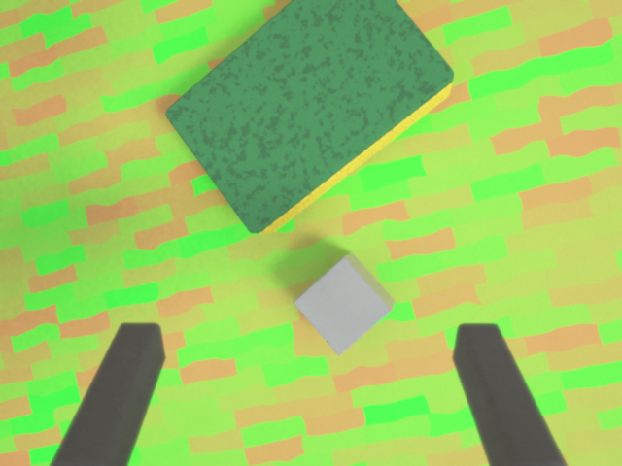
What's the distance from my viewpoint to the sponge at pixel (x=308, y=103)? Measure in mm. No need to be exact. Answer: 232 millimetres
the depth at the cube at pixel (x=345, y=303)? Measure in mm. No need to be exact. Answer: 229 millimetres
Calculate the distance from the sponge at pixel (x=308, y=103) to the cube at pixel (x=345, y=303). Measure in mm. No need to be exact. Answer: 89 millimetres
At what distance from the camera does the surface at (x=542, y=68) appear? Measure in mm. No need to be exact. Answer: 241 millimetres
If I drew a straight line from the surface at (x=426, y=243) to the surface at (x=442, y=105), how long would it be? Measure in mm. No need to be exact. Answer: 65 millimetres
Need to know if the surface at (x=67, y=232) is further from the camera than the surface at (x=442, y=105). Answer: yes
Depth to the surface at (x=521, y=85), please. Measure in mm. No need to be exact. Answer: 243 millimetres
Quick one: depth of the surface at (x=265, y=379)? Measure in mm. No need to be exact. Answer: 269 millimetres
